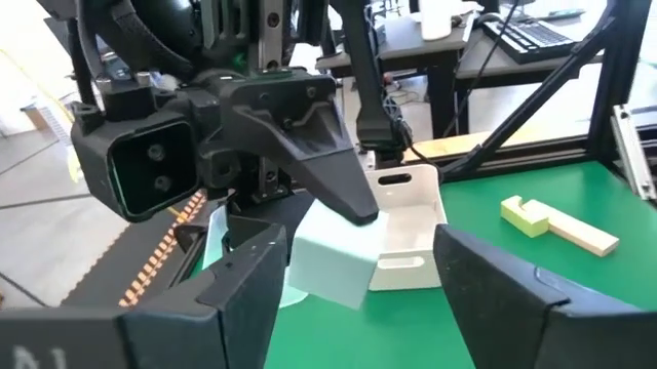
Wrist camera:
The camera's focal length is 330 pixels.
The photo places the point at x=33, y=142 at a depth of 4519 millimetres.
The camera is separated from the point at x=520, y=118 by 554 millimetres.
In the depth comparison of the point at x=259, y=127 and the point at x=15, y=303, the closer one is the point at x=259, y=127.
